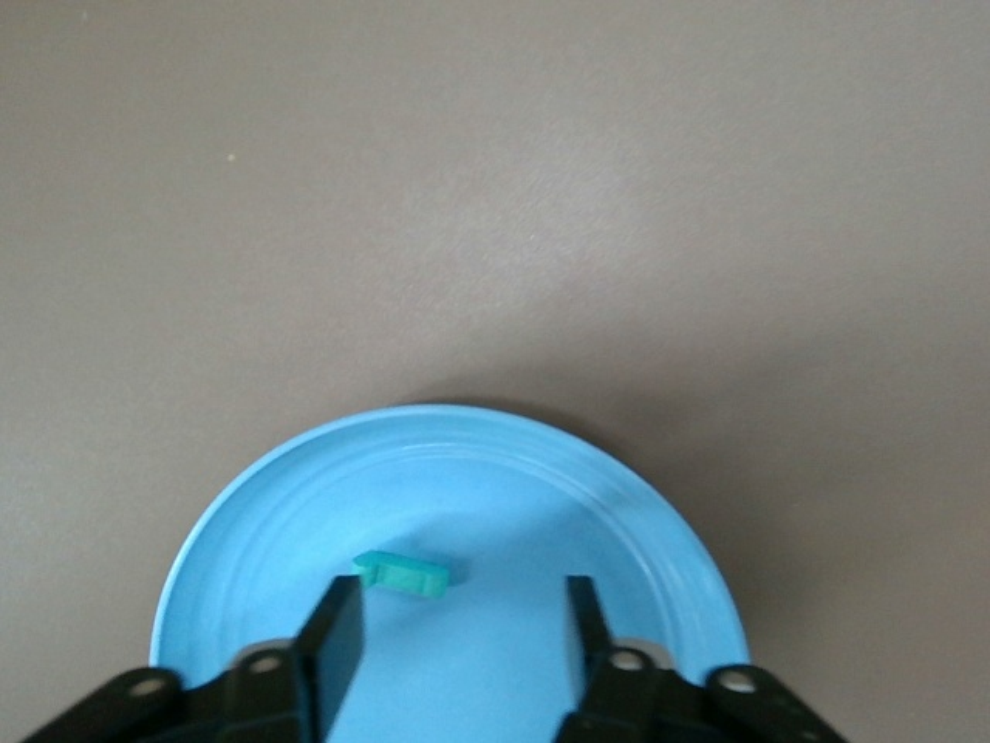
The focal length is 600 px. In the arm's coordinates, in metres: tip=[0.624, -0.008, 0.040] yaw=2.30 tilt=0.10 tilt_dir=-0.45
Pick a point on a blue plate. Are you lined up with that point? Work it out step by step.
Blue plate: pixel (650, 519)
Going straight down, the gripper lands at: (480, 546)
Error right in the picture: about 0.056 m
Error up in the picture: about 0.014 m
Picture right, in the arm's axes = (cos(yaw), sin(yaw)) = (cos(2.30), sin(2.30)) = (-0.666, 0.746)
Picture up, in the arm's axes = (-sin(yaw), cos(yaw)) = (-0.746, -0.666)
Move = error right * picture right + error up * picture up = 0.056 * (-0.666, 0.746) + 0.014 * (-0.746, -0.666) = (-0.048, 0.032) m
Goal = tip + move = (0.624, -0.008) + (-0.048, 0.032) = (0.576, 0.024) m
Length of the move = sqrt((-0.048)^2 + 0.032^2) = 0.058 m
Lined up (within 0.02 m)? 0.058 >= 0.02, so no
